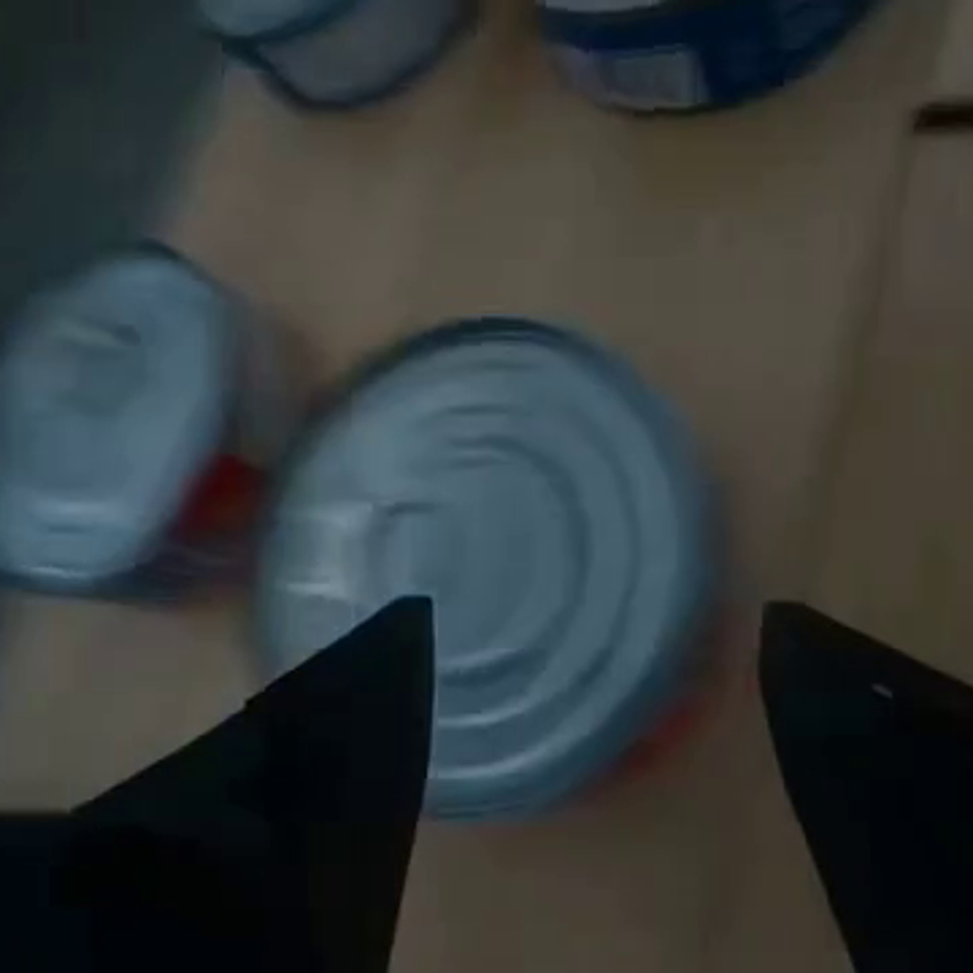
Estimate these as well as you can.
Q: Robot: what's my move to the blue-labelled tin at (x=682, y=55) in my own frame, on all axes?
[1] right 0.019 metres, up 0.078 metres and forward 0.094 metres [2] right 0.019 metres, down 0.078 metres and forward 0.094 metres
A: [1]
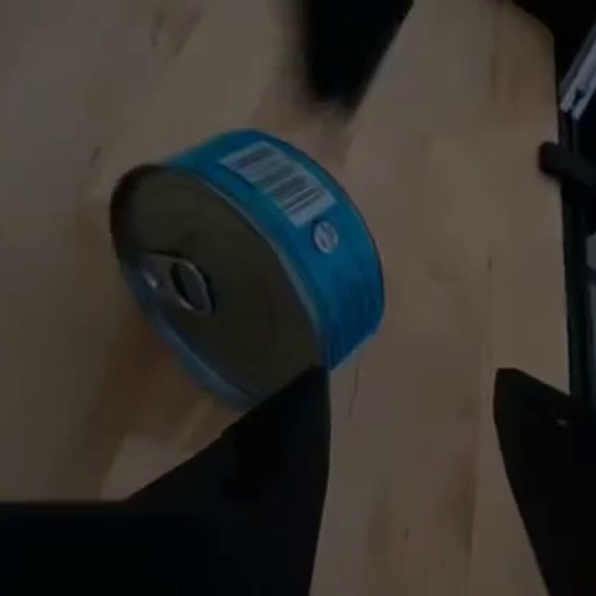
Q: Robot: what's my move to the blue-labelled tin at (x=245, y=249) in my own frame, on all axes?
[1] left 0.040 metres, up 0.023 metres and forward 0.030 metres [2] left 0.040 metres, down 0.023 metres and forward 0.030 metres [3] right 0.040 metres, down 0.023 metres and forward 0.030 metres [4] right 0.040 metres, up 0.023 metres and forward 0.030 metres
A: [1]
